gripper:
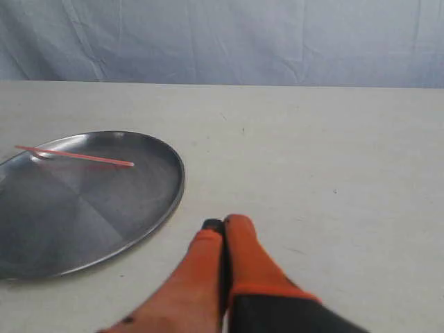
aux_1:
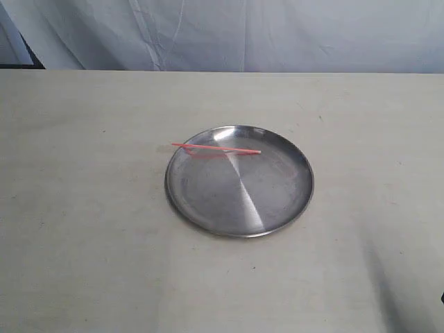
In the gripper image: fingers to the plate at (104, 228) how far 26.9 centimetres.
